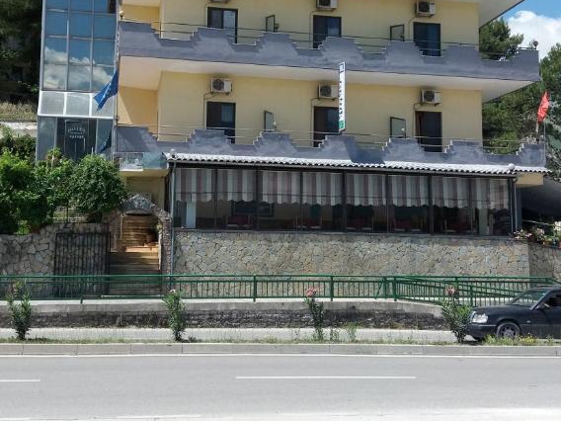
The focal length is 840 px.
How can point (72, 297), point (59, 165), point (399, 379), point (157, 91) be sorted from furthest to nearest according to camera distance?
point (157, 91), point (59, 165), point (72, 297), point (399, 379)

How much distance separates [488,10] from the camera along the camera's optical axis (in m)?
34.8

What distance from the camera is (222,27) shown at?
104 feet

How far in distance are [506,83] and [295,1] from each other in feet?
29.1

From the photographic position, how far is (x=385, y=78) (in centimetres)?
3212

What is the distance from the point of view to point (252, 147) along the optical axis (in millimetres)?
28847

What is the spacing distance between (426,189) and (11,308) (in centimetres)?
1634

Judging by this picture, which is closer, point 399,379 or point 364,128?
point 399,379

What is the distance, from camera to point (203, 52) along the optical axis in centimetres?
2956

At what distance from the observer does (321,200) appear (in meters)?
29.3

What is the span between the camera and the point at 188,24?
31007 mm

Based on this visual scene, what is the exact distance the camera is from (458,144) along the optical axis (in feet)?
101

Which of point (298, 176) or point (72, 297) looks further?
point (298, 176)

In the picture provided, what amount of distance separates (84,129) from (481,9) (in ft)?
60.6

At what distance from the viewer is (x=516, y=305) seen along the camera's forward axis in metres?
20.8

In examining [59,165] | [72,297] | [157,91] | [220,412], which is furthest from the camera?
[157,91]

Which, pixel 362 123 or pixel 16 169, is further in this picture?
pixel 362 123

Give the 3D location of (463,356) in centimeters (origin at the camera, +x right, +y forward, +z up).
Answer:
(391, 1828, -309)

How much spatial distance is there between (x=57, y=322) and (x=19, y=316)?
3207 mm

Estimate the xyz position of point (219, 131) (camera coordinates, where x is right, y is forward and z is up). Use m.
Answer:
(-2.08, 28.78, 2.69)

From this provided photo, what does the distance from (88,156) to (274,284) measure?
25.7 ft

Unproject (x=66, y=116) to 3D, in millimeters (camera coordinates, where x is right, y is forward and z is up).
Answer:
(-9853, 38732, 4344)

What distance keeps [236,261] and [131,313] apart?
6534 mm
